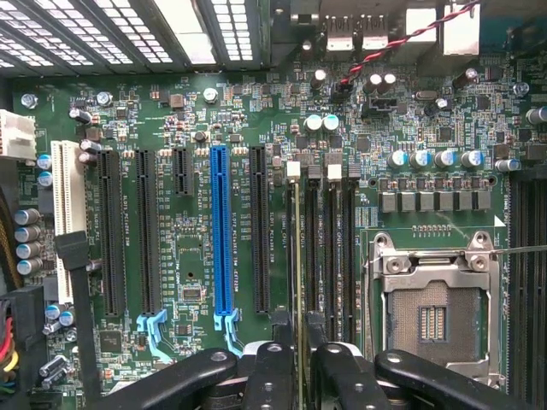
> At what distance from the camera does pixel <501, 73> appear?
18.5 cm
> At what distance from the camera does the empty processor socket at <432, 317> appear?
18.9 cm
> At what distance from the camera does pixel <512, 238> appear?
18.7 cm
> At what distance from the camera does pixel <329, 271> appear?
18.7 cm
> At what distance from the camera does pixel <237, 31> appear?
14.2 cm
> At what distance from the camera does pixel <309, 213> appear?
18.6 cm
